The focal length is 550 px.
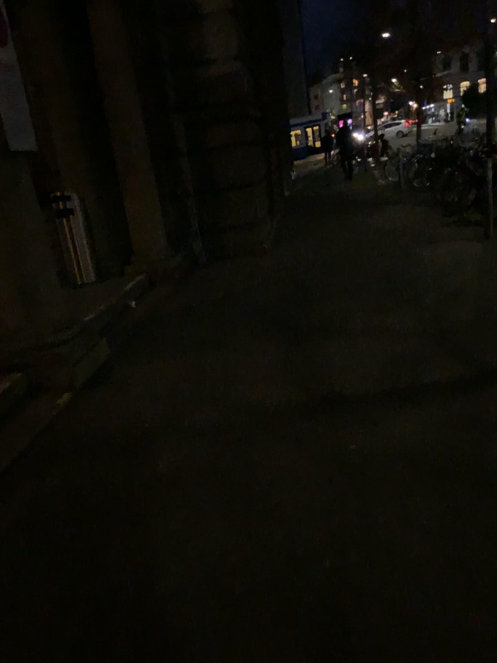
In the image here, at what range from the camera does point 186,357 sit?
4020mm

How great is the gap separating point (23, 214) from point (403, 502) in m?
2.84

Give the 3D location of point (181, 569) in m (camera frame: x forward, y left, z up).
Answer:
(1.99, 0.24, -0.89)

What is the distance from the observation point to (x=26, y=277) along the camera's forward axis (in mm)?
3621

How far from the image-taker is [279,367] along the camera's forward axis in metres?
3.64

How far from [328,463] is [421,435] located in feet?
1.63

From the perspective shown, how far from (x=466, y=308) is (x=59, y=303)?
3.04 metres

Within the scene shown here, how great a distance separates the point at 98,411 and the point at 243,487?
128 cm

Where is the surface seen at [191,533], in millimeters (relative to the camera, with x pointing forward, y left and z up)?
(2176, 221, -830)

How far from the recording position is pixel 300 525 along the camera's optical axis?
2.15m

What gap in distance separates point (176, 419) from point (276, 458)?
2.45ft

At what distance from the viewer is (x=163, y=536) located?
2.18 metres

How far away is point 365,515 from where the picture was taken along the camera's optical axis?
216cm

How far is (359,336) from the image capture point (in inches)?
157

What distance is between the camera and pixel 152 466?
268cm

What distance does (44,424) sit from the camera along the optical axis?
3.23 metres

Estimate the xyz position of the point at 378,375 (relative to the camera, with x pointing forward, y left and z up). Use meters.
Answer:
(3.36, -0.80, -0.31)
